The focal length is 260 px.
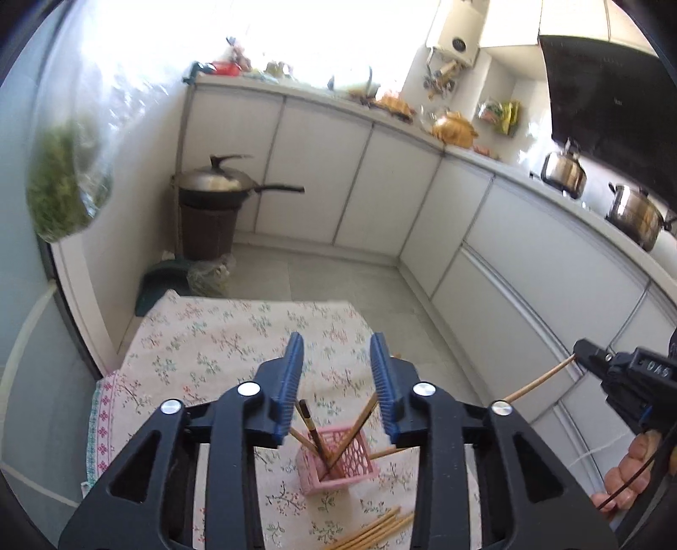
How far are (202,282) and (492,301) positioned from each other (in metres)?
1.00

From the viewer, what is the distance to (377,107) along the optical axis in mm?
1174

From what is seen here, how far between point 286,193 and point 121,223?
2.440 feet

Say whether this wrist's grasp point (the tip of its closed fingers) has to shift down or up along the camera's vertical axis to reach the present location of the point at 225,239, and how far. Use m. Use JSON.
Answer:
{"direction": "up", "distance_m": 0.179}

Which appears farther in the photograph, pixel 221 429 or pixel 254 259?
pixel 254 259

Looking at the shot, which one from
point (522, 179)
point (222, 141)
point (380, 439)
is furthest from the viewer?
point (222, 141)

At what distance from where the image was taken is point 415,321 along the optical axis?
3.820 feet

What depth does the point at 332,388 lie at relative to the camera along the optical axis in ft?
1.44

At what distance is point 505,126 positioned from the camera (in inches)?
46.99

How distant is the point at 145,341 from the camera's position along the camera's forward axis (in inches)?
14.92

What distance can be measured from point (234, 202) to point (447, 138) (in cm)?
101.6

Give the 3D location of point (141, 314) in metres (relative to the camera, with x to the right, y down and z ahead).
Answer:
(-0.666, 0.129, 0.693)

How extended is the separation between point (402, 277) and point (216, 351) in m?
1.22

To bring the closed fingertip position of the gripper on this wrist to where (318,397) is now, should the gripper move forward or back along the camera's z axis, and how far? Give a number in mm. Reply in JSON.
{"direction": "forward", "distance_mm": 288}

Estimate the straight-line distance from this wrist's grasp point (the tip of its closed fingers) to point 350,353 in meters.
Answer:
0.41

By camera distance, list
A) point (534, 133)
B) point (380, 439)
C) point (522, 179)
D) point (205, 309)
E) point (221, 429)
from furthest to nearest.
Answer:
point (534, 133) → point (522, 179) → point (205, 309) → point (380, 439) → point (221, 429)

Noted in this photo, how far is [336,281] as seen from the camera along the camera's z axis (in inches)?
49.26

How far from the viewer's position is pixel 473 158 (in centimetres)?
93.6

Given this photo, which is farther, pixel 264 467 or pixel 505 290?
pixel 505 290

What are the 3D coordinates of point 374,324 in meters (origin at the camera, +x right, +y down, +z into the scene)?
(0.147, 0.198, 1.070)

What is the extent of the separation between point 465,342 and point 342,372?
68.9cm

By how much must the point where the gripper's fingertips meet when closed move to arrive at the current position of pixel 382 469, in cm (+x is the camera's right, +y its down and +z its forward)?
(6.9, 27.2, 19.7)

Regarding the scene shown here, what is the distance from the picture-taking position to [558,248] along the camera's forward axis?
590 millimetres

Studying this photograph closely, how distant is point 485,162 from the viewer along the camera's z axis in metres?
0.88

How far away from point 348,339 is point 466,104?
5.571 feet

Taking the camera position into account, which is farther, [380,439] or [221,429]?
[380,439]

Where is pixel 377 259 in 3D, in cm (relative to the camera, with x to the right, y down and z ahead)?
(22.0, -9.6, 147.7)
